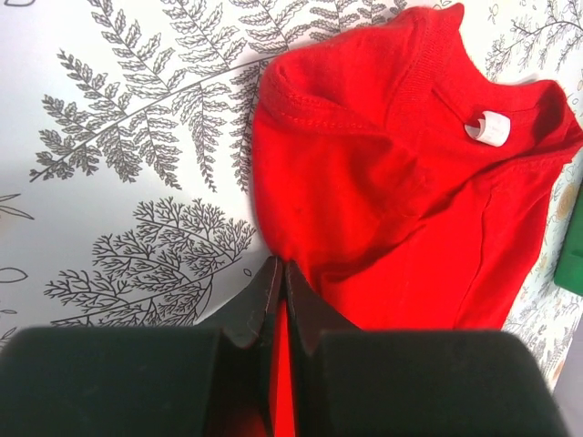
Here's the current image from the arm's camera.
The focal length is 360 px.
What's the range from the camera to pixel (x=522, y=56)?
Depth: 21.8 cm.
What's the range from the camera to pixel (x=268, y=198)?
Depth: 13.4 cm.
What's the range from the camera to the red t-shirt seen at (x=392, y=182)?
Depth: 16.3 cm.
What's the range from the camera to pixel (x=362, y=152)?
Depth: 14.9 cm.
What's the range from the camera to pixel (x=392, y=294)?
Depth: 18.9 cm.
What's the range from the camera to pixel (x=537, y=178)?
Depth: 24.9 cm.
